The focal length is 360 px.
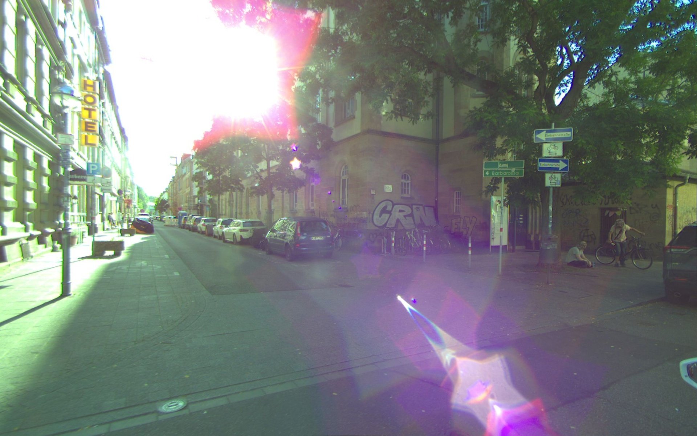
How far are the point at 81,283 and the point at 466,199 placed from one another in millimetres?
13864

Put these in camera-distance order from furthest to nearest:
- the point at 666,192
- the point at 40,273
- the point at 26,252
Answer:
the point at 666,192 > the point at 26,252 > the point at 40,273

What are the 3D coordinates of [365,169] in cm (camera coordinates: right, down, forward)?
(64, -213, 1566)

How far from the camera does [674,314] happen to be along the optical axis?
20.0 ft

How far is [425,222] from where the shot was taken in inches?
686

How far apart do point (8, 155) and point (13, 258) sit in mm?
2833

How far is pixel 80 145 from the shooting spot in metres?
22.4

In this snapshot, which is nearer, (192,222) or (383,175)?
(383,175)

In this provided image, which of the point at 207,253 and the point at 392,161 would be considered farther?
the point at 392,161

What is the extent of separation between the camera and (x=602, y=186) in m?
8.54

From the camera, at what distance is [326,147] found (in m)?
19.0

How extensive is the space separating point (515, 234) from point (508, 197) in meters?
7.16

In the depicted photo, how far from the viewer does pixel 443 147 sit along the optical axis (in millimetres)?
17164

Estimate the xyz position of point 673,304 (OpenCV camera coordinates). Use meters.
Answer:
(6.32, 1.57, 7.01)

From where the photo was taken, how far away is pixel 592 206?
16404 millimetres

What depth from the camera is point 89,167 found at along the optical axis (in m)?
12.5

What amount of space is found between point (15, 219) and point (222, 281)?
7897 millimetres

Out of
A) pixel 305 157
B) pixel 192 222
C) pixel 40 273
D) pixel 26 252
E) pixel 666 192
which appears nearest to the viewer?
pixel 40 273

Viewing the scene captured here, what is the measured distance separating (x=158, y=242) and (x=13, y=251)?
6.77 metres

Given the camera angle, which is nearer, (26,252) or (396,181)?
(26,252)

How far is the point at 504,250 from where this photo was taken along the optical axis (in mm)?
15295

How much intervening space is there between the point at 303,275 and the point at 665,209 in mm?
14983

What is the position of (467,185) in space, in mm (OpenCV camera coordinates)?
(5153, -1526, 15914)
